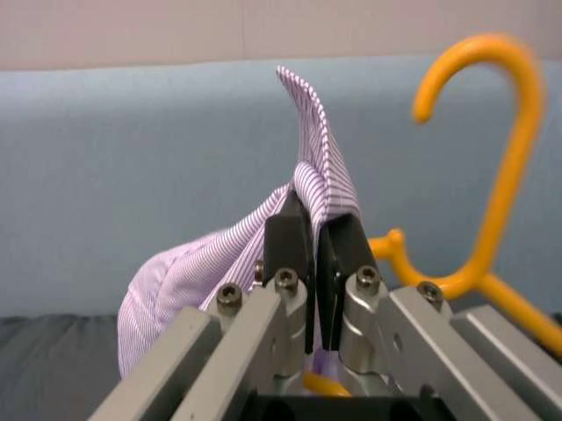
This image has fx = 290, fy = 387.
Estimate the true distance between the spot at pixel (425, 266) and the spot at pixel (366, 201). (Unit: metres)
Around 0.213 metres, point to point.
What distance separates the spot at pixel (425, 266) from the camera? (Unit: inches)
26.0 inches from the camera.
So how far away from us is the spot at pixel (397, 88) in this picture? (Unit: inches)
19.8 inches, roughly.
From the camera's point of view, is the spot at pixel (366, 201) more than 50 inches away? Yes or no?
no
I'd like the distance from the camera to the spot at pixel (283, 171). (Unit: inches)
It's roughly 21.4 inches from the lens.
